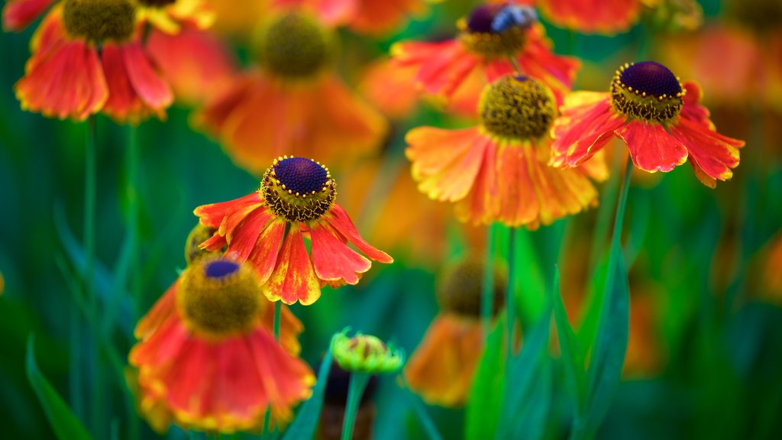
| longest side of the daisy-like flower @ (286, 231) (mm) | 44 |
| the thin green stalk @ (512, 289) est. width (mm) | 2 |
